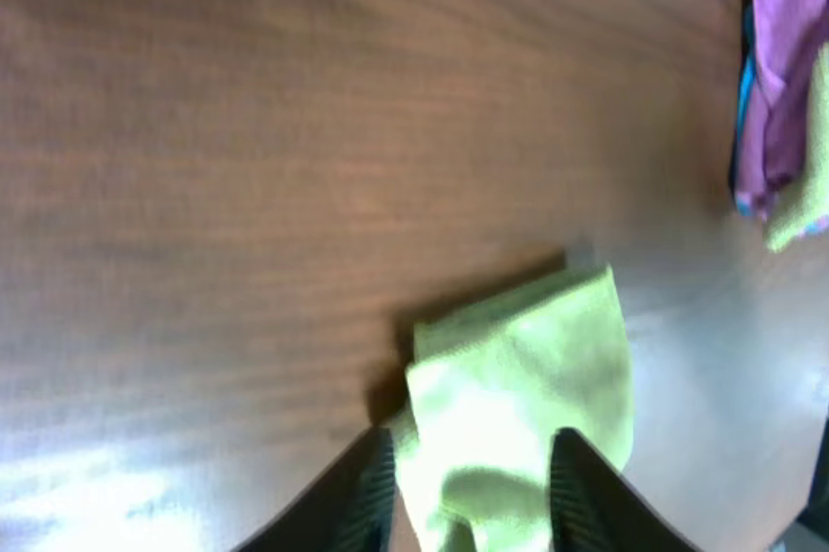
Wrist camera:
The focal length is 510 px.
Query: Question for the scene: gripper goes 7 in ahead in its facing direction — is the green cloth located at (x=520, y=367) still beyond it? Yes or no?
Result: no
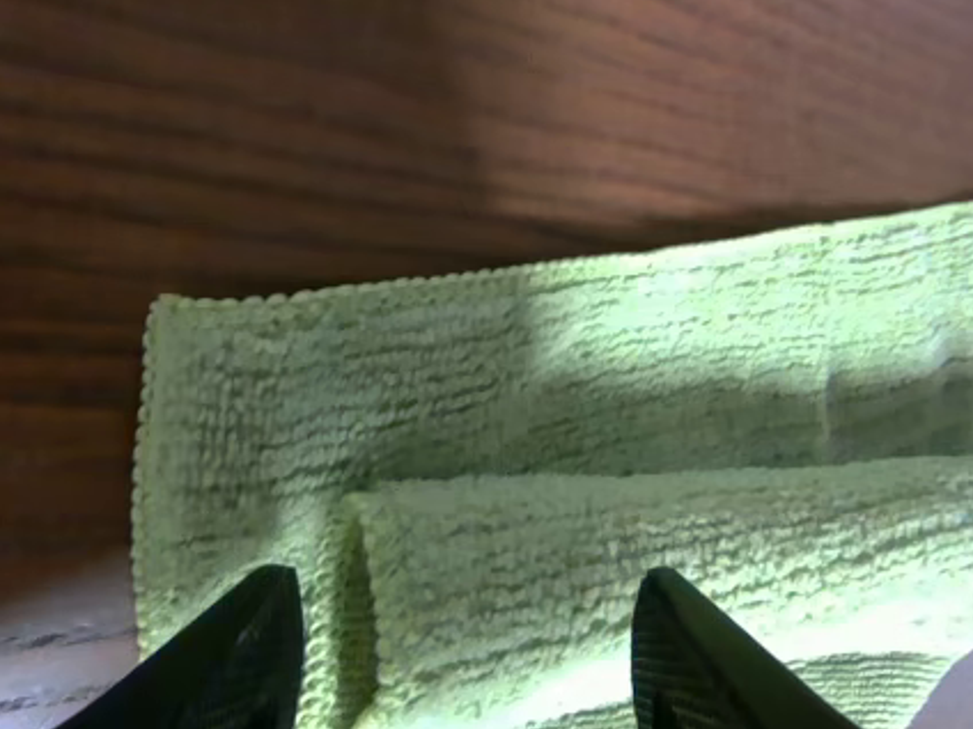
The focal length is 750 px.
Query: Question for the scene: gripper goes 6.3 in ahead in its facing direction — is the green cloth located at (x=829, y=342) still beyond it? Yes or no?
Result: no
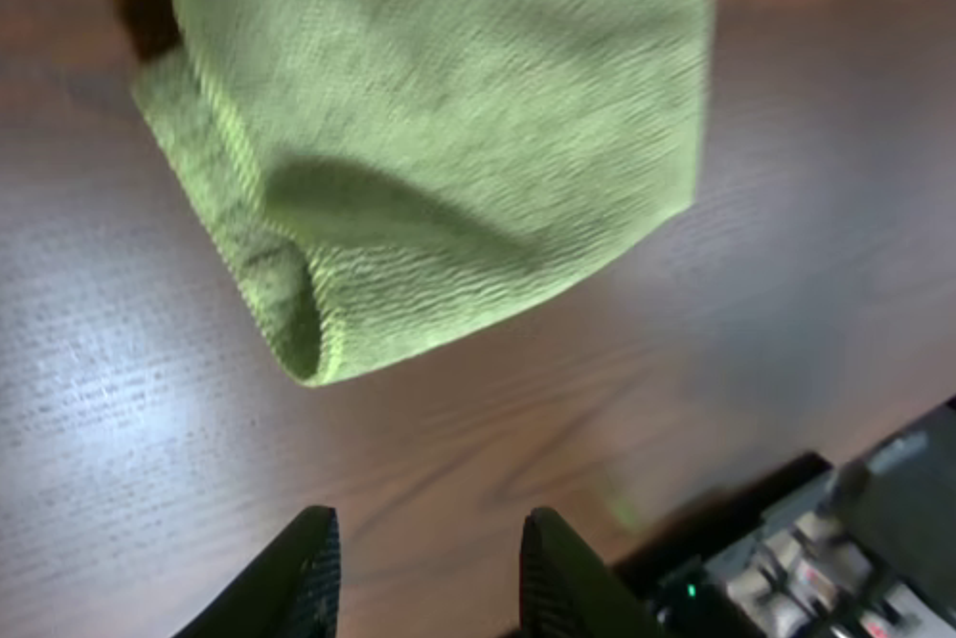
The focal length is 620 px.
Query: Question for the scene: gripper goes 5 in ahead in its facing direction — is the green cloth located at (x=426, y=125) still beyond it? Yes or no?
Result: no
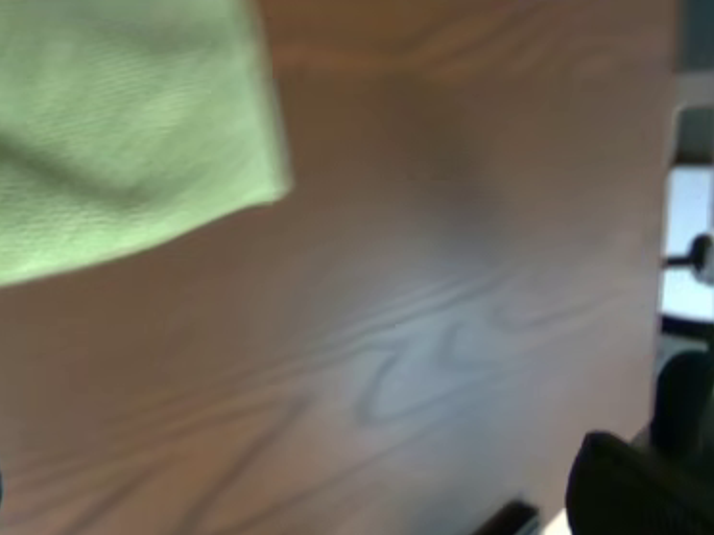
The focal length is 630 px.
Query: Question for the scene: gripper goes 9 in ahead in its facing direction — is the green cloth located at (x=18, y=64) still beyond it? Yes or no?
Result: no
